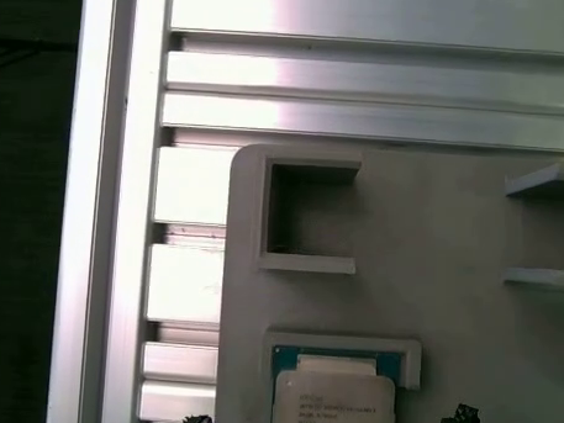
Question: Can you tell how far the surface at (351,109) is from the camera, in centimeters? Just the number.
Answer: 20.1

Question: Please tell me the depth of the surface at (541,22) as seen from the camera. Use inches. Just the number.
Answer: 7.8

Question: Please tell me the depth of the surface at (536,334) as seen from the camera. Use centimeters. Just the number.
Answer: 18.2

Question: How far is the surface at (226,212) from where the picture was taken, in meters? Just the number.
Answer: 0.199

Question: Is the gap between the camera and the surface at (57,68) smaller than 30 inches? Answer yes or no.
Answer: no

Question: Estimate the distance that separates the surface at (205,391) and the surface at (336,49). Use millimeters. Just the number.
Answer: 149

